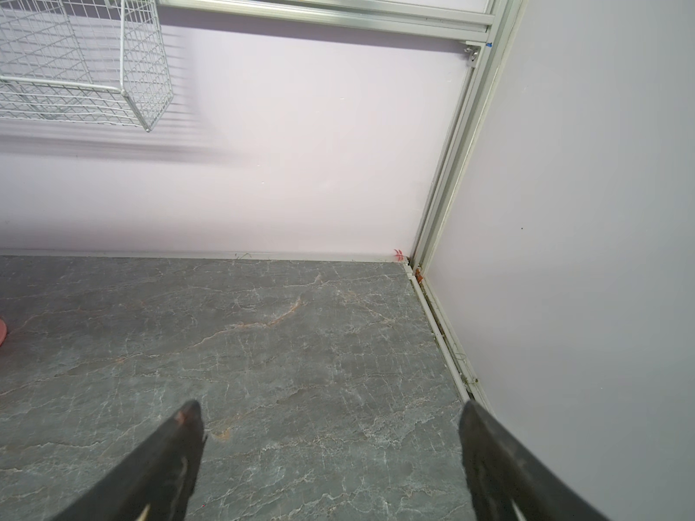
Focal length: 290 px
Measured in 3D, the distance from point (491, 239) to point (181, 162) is 49.9 cm.
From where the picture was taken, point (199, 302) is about 46.4 cm away.
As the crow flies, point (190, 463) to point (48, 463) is 35.9 cm.
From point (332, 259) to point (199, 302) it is 26.0 cm.
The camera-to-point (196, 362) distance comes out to 39.1 cm.
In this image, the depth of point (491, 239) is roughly 44.8 cm.
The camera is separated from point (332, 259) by 59.7 cm.
